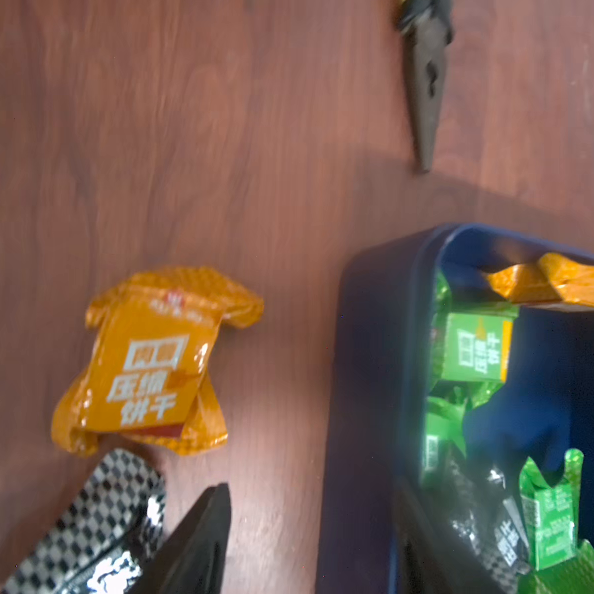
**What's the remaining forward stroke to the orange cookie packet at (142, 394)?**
0.019 m

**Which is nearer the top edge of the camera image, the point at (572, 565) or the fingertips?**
The fingertips

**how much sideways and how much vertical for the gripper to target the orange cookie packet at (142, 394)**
Left by 0.055 m, up by 0.017 m

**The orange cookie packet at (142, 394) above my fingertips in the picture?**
Yes

